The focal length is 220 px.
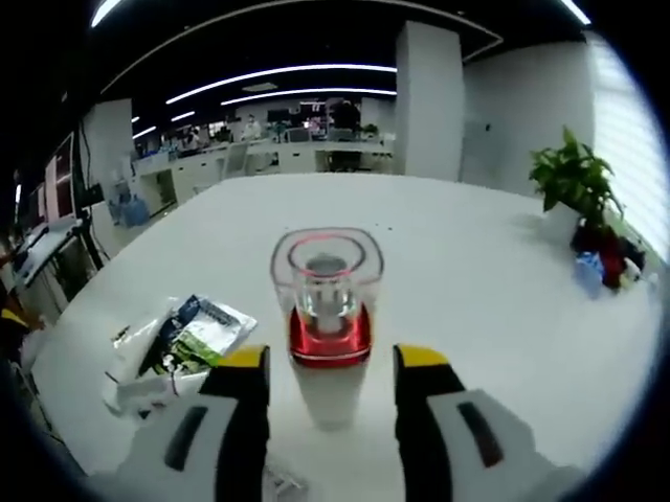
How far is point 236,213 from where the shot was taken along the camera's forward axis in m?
0.556

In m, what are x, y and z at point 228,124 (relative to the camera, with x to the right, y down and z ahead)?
(-2.615, -3.140, 4.418)

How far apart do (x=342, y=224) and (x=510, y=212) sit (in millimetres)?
651

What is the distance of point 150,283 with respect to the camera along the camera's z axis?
0.296m

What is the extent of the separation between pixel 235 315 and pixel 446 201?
691mm

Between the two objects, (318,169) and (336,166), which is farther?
(336,166)

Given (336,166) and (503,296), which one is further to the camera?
(336,166)

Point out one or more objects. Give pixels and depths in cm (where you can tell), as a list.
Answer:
- white table (471, 303): 26.3 cm
- potted plant (571, 183)
- white bottle (327, 314): 8.1 cm

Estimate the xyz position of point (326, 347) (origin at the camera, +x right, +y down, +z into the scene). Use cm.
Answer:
(-0.3, 4.0, 8.4)

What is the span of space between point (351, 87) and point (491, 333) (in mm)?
5985

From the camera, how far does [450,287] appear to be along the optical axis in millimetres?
297

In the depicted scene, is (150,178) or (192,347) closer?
(192,347)

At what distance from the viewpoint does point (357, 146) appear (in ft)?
7.579

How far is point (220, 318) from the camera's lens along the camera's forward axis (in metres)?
0.244

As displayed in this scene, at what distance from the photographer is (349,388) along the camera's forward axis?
9.9 centimetres

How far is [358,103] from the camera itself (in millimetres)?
4797

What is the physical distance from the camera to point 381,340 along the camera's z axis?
226 mm

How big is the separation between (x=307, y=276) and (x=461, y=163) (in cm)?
362.2
